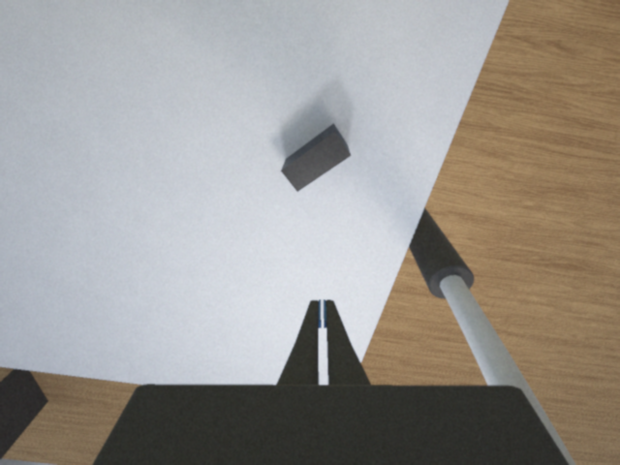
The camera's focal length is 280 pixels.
- Camera distance of the spot at pixel column 248, row 263?
- 58.5cm
- What is the direct line distance between the spot at pixel column 335, row 297 and the block at column 316, row 158?
- 34.4cm
- what depth is the block at column 316, row 158 at
- 40.1cm
- I'd like to know the distance between the spot at pixel column 248, row 263 and the spot at pixel column 156, row 93.
- 33.8cm
- please estimate depth for the spot at pixel column 413, row 74
- 39.7cm
- Tell me how far into the scene the spot at pixel column 156, row 93 sits, measured from the camera.
- 42.4cm
- From the camera, how far is the spot at pixel column 85, row 308?
- 67.8cm
